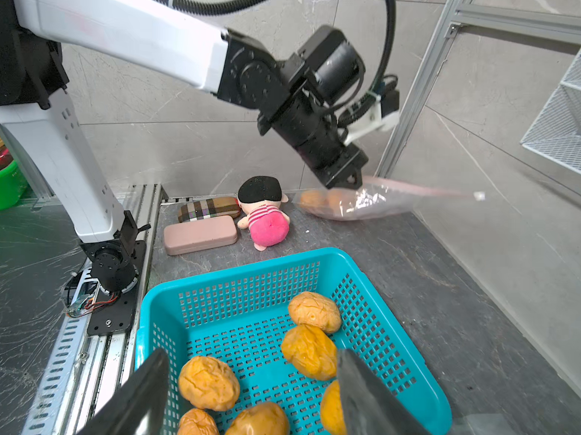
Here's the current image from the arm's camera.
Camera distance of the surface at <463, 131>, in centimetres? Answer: I'd estimate 64.9 cm.
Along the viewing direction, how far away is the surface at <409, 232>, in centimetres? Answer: That's 69.6 cm.
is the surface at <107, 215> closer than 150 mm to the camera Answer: No
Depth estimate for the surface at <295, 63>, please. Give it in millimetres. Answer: Depth: 277 mm.
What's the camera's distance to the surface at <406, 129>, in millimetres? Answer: 793 mm or so.
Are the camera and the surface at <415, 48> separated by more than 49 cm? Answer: Yes
